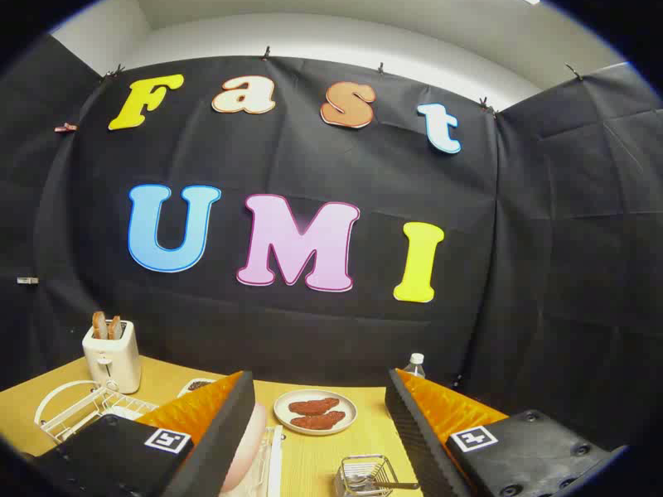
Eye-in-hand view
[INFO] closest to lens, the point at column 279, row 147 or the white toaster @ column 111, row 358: the white toaster @ column 111, row 358
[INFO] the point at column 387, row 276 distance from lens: 32.5 inches
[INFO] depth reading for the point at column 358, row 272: 31.7 inches
